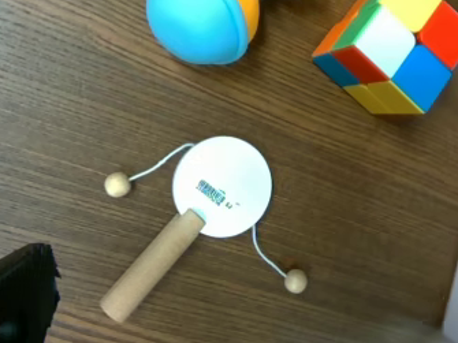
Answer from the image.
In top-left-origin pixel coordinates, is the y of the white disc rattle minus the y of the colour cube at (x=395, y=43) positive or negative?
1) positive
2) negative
1
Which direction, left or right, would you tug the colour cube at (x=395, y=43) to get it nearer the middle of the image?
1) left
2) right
1
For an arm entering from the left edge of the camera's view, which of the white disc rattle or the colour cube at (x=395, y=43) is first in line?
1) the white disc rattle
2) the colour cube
1
